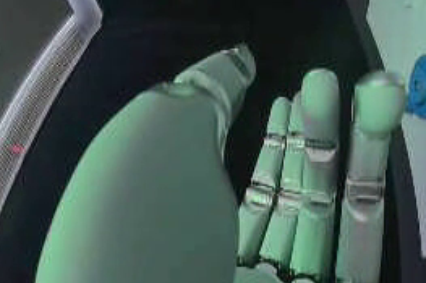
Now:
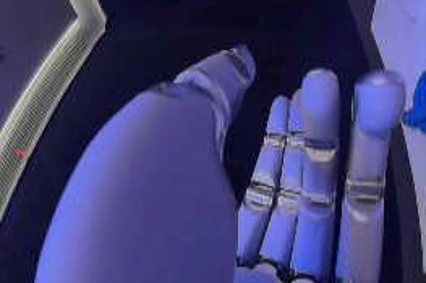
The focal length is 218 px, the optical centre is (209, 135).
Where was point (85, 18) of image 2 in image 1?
[81, 14]
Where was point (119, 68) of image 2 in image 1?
[116, 64]
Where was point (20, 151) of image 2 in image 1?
[17, 148]
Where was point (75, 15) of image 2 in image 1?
[71, 11]
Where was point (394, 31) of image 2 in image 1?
[389, 19]
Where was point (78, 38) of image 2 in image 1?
[74, 33]
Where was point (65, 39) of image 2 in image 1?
[62, 36]
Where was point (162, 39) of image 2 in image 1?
[159, 34]
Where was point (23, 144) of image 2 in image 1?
[20, 141]
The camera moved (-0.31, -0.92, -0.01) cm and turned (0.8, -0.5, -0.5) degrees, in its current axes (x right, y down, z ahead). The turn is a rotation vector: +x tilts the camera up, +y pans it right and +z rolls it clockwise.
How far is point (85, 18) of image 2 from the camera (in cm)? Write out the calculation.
In image 1: (81, 14)
Lens distortion: too large to triangulate
Depth by eye ≈ 139.6 cm
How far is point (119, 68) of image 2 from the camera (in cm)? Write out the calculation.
In image 1: (116, 64)
Lens distortion: too large to triangulate
Depth by eye ≈ 116.4 cm
